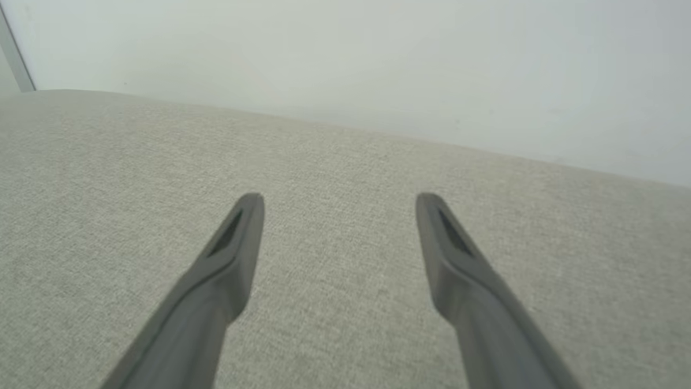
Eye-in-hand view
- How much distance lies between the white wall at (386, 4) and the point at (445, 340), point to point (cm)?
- In the real scene, the white wall at (386, 4) and the point at (445, 340) are separated by 43.5 cm, point to point.
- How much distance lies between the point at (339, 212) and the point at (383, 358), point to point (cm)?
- In the real scene, the point at (339, 212) and the point at (383, 358) are separated by 9.9 cm, point to point.
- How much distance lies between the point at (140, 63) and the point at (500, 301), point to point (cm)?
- In the real scene, the point at (140, 63) and the point at (500, 301) are separated by 79.4 cm, point to point.
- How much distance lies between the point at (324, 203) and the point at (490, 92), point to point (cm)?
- In the real scene, the point at (324, 203) and the point at (490, 92) are separated by 33.6 cm, point to point.
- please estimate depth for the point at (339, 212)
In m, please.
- In camera coordinates, the point at (339, 212) has a depth of 0.234 m.
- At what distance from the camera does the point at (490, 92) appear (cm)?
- From the viewpoint of this photo, the point at (490, 92) is 48.2 cm away.
